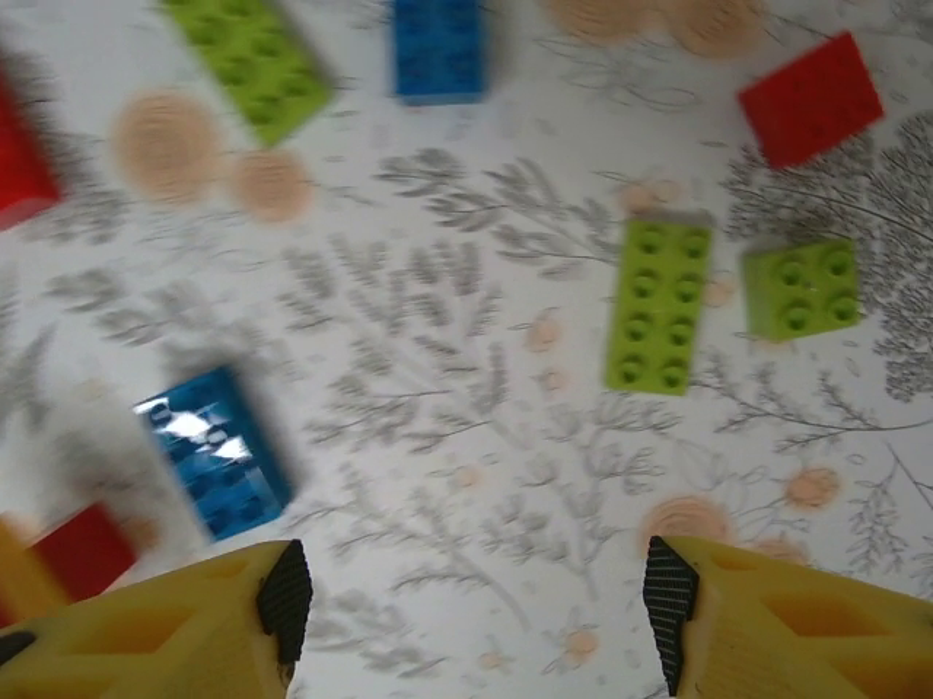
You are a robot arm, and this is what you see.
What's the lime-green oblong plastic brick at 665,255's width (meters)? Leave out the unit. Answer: 0.030
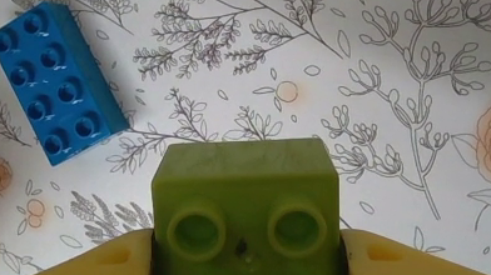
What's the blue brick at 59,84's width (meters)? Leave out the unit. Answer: 0.035
